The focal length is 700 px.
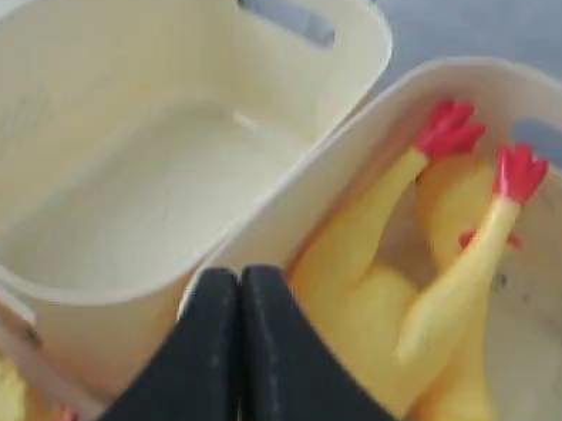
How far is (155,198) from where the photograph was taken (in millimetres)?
460

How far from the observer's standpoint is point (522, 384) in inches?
16.33

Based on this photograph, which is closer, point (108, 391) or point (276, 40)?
point (108, 391)

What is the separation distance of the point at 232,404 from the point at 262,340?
0.011 meters

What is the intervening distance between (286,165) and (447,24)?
19.1 cm

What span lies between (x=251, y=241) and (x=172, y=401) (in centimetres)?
21.9

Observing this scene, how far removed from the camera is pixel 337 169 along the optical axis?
33.9cm

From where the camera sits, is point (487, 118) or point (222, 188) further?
point (222, 188)

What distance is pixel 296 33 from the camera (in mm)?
456

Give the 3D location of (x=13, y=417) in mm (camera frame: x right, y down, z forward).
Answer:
(-113, 87, 305)

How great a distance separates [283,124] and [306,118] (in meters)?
0.023

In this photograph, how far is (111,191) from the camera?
461mm

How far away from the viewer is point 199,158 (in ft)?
1.582

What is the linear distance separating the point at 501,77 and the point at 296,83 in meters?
0.141

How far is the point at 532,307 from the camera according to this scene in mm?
442

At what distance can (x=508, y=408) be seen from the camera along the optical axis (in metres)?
0.407

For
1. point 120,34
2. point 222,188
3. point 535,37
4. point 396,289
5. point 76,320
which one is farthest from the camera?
point 535,37

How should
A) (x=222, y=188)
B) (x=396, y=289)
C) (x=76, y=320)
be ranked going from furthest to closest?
(x=222, y=188) > (x=396, y=289) > (x=76, y=320)

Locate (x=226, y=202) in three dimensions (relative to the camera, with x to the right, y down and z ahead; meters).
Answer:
(-0.036, -0.005, 0.463)

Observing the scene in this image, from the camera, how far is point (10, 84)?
37.5 centimetres

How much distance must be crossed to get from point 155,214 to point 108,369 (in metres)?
0.129

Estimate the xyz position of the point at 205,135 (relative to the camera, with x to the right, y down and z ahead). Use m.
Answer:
(-0.054, -0.053, 0.494)

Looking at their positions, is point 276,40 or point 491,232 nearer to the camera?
point 491,232
